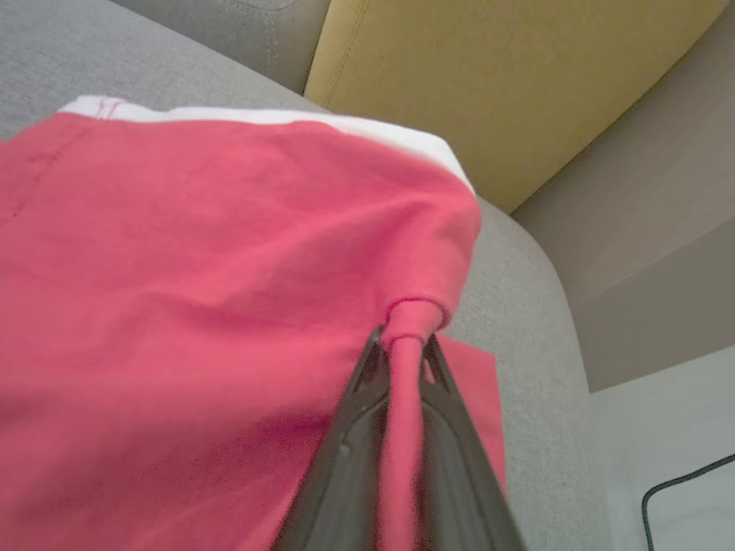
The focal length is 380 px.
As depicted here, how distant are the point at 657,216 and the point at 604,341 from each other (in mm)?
179

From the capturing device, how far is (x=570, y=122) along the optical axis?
38.9cm

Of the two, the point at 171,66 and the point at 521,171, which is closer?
the point at 171,66

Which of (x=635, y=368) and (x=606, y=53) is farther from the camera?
(x=635, y=368)

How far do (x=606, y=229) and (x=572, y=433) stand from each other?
0.750 ft

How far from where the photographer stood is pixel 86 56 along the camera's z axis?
0.226 m

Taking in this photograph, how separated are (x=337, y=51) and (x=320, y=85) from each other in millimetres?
41

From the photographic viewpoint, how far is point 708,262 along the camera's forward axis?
31.3 cm

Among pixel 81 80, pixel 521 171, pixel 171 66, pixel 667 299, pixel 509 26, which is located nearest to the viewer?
pixel 81 80

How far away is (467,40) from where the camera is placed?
1.113 feet

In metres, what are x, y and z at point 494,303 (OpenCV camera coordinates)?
(0.097, 0.021, 0.281)

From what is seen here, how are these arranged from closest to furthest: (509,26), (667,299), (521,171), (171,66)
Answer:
(171,66) < (509,26) < (667,299) < (521,171)

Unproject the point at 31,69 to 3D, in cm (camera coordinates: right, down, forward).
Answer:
(-16.9, -10.4, 20.2)

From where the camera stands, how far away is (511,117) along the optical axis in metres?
0.392

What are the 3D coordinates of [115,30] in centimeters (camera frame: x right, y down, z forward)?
(-15.9, -15.5, 25.5)

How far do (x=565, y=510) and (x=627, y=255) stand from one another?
24.9cm

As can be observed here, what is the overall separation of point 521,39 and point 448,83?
72mm

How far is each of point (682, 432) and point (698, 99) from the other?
0.395 meters

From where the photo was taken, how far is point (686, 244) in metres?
0.299

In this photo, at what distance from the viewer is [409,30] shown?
0.342 meters

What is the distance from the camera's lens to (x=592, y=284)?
37.3 cm

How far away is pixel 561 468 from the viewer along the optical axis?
0.736 feet

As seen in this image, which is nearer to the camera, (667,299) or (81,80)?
(81,80)
